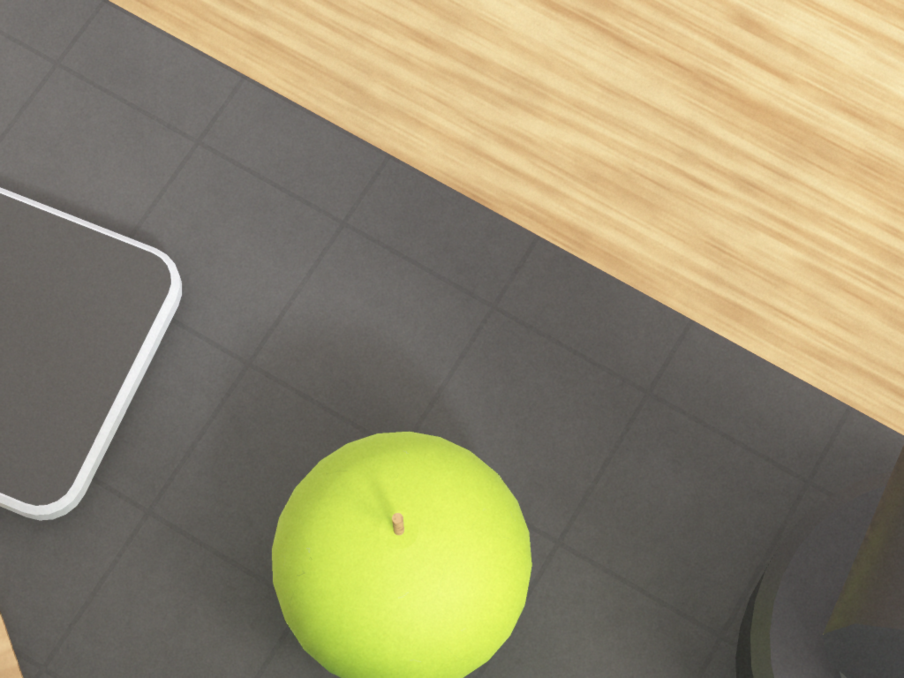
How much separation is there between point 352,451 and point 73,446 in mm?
82

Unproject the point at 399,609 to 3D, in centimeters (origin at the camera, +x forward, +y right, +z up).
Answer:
(46.1, -1.2, -6.1)

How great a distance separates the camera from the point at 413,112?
1.311 metres

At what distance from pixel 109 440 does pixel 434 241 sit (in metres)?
0.101

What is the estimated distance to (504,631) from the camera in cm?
47.8

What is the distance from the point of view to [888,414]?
1.240 m

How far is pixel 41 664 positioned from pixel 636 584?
0.493ft

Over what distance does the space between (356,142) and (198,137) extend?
0.043 metres

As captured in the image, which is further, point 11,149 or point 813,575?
point 11,149

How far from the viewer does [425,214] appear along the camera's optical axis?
1.812 ft

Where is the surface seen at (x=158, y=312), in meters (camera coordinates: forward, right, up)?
(0.531, -0.076, 0.007)

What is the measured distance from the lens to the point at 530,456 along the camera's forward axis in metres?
0.529

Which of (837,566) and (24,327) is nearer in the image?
(837,566)

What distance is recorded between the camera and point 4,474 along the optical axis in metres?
0.516

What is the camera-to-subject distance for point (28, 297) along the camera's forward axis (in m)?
0.533

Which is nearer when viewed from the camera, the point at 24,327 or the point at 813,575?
the point at 813,575

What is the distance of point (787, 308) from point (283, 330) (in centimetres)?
76.6

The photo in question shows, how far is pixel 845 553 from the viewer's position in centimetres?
48.4

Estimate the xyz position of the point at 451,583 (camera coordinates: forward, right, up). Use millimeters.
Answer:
(462, 0, -55)

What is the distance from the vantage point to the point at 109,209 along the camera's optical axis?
553 mm
